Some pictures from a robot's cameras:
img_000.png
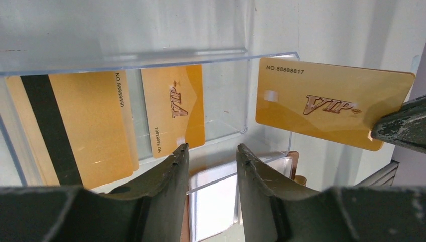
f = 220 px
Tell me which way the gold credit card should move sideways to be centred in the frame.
Left.
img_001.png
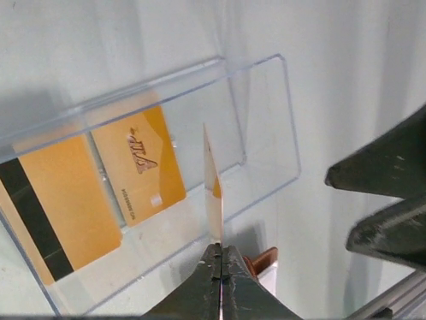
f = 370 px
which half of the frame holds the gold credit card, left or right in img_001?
Left.
